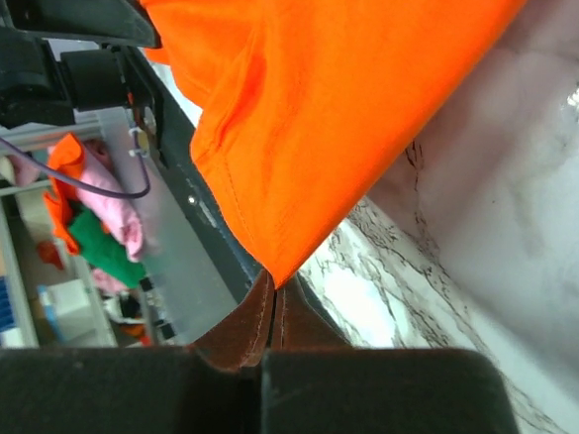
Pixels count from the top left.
[request] So which is further, pixel (72, 319) or pixel (181, 198)?
[reply] Pixel (72, 319) is the farther one.
[request] In this image, is pixel (332, 239) over 38 cm away from the camera?
[reply] no
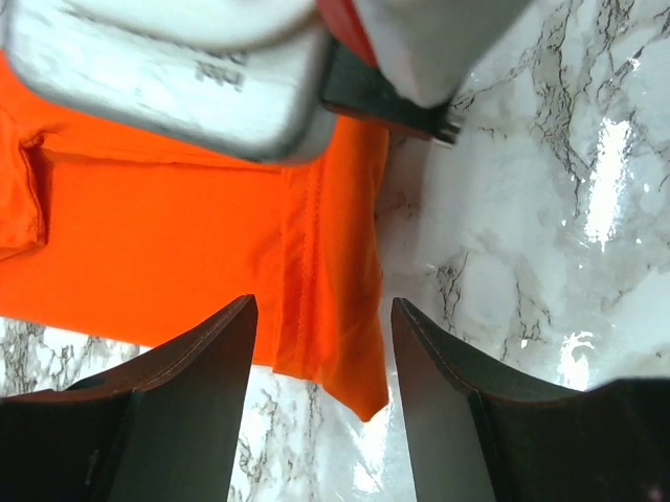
[request] So which is further, pixel (443, 337) or pixel (625, 45)?
[reply] Pixel (625, 45) is the farther one.
[request] In this image, is pixel (25, 368) over 60 cm away from the camera?
[reply] no
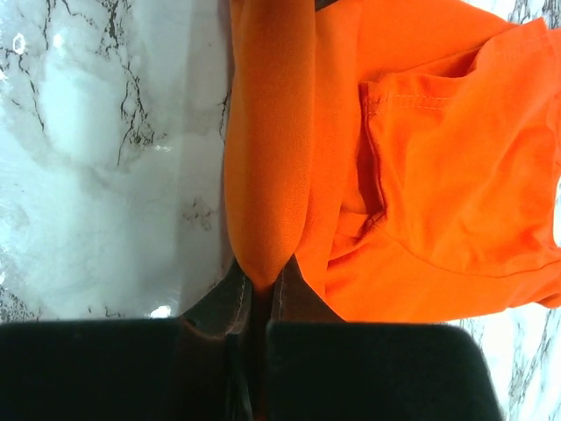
[request] So which is further, pixel (78, 54) or pixel (351, 196)?
[reply] Pixel (351, 196) is the farther one.
[request] In this image, is pixel (29, 24) over 7.4 cm away from the camera?
[reply] yes
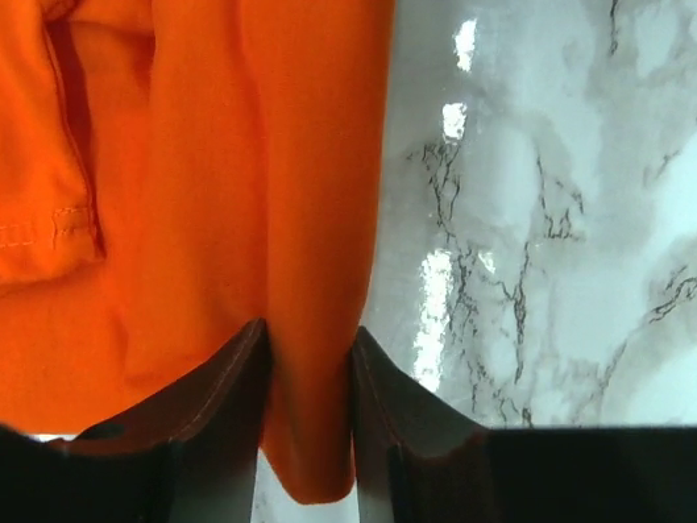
[request] So which is further, pixel (629, 196) or pixel (119, 58)?
[reply] Pixel (629, 196) is the farther one.
[request] In this image, is pixel (262, 322) over 23 cm away from the camera?
[reply] no
